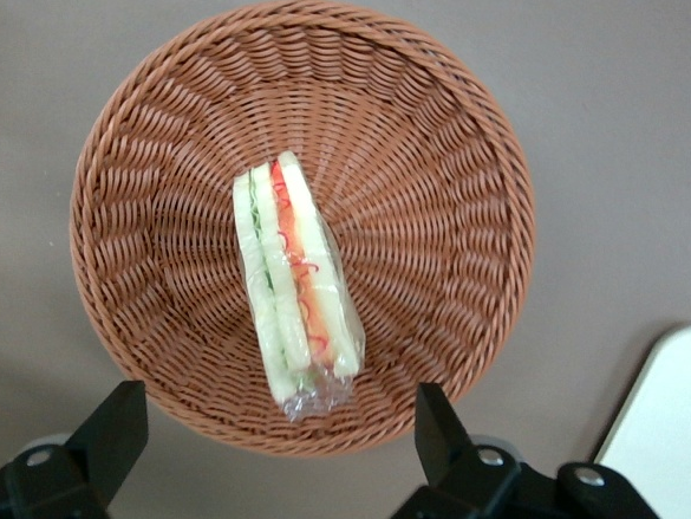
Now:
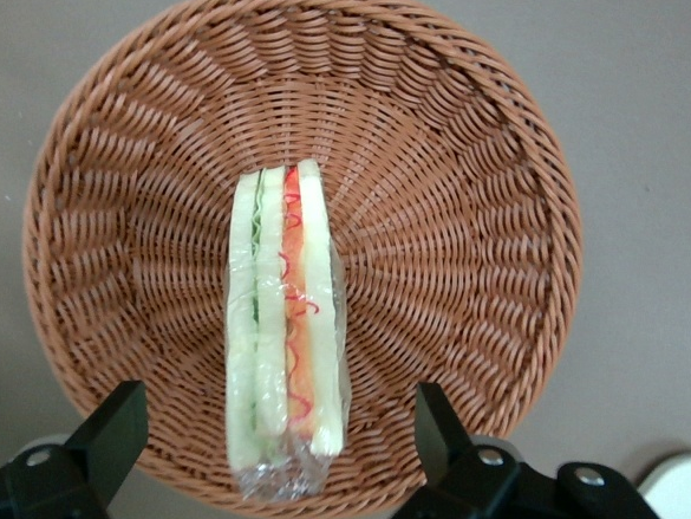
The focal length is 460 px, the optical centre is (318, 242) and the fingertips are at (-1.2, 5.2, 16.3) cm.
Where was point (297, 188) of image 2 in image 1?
[281, 177]
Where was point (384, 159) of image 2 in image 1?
[349, 136]
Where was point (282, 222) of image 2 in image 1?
[276, 207]
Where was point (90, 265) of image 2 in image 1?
[130, 281]
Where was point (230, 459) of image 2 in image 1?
[275, 396]
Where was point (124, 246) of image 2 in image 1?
[154, 260]
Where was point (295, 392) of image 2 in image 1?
[313, 334]
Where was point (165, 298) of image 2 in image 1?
[198, 295]
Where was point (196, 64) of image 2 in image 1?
[177, 96]
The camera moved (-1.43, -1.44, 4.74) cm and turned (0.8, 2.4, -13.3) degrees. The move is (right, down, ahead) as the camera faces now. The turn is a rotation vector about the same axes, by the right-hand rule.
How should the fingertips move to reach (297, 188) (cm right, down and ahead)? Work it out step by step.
In image 1: (281, 177)
Lens distortion: small
Corrected for the turn = (281, 177) rotated by (-0.8, -2.4, 13.3) degrees = (277, 174)
Parallax in x = 277 - 297 = -20 px
Pixels from centre = 277 - 318 = -41 px
Depth = (focal length × move right - pixels from centre × move ahead) / parallax = (460 × (-1.43) - (-41) × 4.74) / (-20) = (-657.8 - (-194.34)) / (-20) = -463.46 / (-20) = 23.2 cm
Right of the camera = (x - centre x) × depth / focal length = (297 - 318) × 23.2 / 460 = -1.1 cm
Down from the camera = (y - centre y) × depth / focal length = (188 - 242) × 23.2 / 460 = -2.7 cm
Offset = (right, down, depth) - fingertips = (-1.1, -2.7, 23.2) - (-1.2, 5.2, 16.3) = (0.1, -7.9, 6.9) cm
Between the fingers? no
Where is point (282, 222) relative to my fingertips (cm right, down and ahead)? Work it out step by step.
In image 1: (276, 207)
Lens distortion: small
Corrected for the turn = (276, 207) rotated by (-0.8, -2.4, 13.3) degrees = (265, 202)
Parallax in y = 202 - 222 = -20 px
Pixels from centre = 202 - 242 = -40 px
Depth = (focal length × move down - pixels from centre × move ahead) / parallax = (460 × (-1.44) - (-40) × 4.74) / (-20) = (-662.4 - (-189.6)) / (-20) = -472.8 / (-20) = 23.6 cm
Right of the camera = (x - centre x) × depth / focal length = (282 - 318) × 23.6 / 460 = -1.8 cm
Down from the camera = (y - centre y) × depth / focal length = (222 - 242) × 23.6 / 460 = -1.0 cm
Offset = (right, down, depth) - fingertips = (-1.8, -1.0, 23.6) - (-1.2, 5.2, 16.3) = (-0.6, -6.2, 7.3) cm
Between the fingers? no
